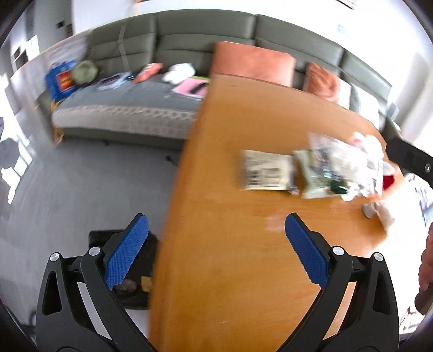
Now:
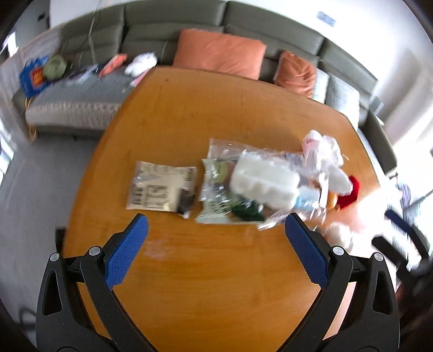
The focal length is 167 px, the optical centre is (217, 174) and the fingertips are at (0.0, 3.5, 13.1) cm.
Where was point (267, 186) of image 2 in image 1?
[353, 166]
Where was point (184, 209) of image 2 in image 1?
[292, 188]
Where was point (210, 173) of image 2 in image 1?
[306, 159]
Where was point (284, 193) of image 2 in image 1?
[360, 172]
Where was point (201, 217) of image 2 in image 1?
[309, 192]
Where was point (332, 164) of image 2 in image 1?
[377, 156]
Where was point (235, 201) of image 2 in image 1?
[330, 178]
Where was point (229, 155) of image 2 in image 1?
[325, 142]
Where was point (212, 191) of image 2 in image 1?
[313, 172]
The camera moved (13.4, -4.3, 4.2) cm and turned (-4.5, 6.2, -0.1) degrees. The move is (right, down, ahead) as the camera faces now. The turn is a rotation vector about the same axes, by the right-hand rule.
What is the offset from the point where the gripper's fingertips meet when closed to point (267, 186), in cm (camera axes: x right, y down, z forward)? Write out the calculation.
Same point in image 1: (353, 166)
Lens distortion: too large to triangulate
Estimated depth ≈ 17.2 cm
Right of the camera ≈ 5.3 cm
Down from the camera ≈ 1.3 cm
From the fingertips = (right, down, depth) − fingertips = (5.3, 1.3, 17.2) − (0.0, 3.5, 13.1) = (5.3, -2.2, 4.1) cm
If I closed now, would that point be between the fingertips? no
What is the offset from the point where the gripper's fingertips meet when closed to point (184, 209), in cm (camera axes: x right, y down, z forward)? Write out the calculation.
Same point in image 1: (292, 188)
Lens distortion: too large to triangulate
Estimated depth ≈ 20.6 cm
Right of the camera ≈ -4.1 cm
Down from the camera ≈ 4.5 cm
From the fingertips = (right, down, depth) − fingertips = (-4.1, 4.5, 20.6) − (0.0, 3.5, 13.1) = (-4.1, 1.0, 7.5) cm
If I closed now, would that point be between the fingertips? no
